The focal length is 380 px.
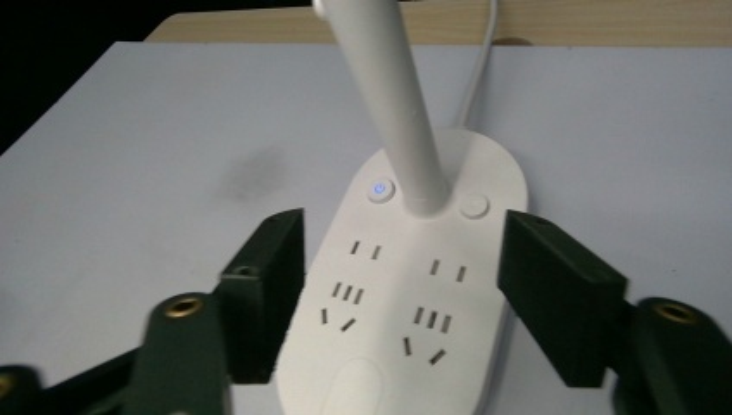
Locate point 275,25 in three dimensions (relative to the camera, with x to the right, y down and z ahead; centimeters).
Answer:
(-10.3, -20.8, 42.8)

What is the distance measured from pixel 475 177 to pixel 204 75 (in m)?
0.34

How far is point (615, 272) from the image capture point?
7.0cm

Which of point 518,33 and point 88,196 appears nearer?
point 518,33

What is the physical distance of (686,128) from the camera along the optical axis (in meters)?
0.20

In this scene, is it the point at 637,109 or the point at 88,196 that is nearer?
the point at 637,109

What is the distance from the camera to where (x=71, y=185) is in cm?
38.0

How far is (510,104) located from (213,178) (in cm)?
23.7

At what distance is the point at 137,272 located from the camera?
0.28m

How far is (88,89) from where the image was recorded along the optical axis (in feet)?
1.61

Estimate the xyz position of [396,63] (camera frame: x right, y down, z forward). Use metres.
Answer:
(0.010, -0.047, 0.123)

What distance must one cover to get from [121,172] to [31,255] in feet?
0.34

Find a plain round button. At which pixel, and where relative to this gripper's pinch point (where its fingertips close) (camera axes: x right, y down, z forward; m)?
[473, 206], offset (0.045, -0.007, 0.074)

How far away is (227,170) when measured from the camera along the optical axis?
0.31 meters

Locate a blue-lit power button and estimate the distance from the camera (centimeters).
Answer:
(382, 189), 21.0 centimeters

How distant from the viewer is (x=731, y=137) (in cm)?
19.5

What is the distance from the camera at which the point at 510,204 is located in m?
0.18

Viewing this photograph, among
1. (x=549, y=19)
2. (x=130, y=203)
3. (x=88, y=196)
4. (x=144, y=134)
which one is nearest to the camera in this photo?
(x=549, y=19)

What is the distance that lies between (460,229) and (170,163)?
28.1 cm
